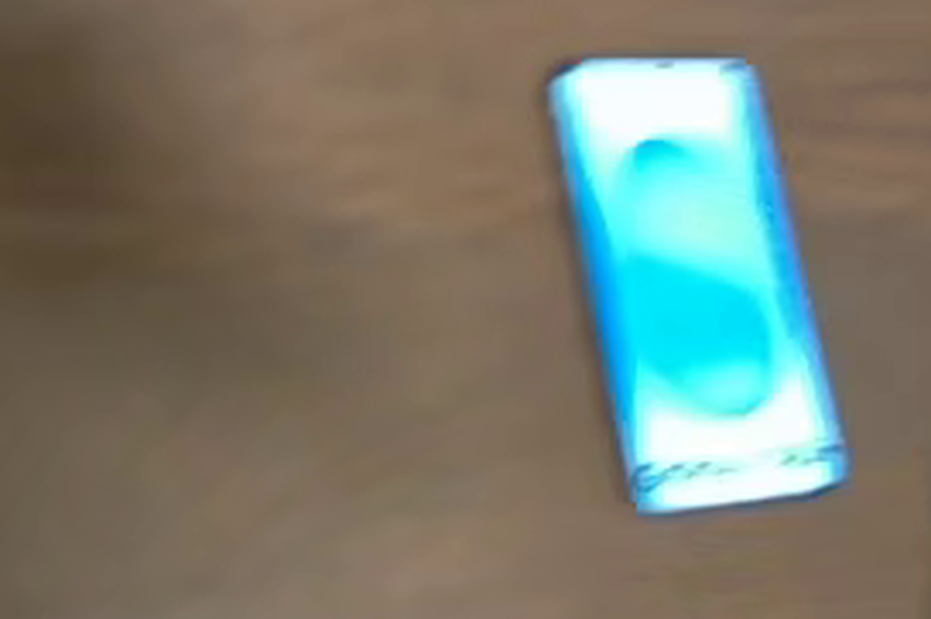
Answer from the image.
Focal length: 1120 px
Okay, and how long is the phone at 693,265? (in cm)
15.5 centimetres
Give me the range from the camera to the phone at 693,265. (in cm)
37.2 centimetres
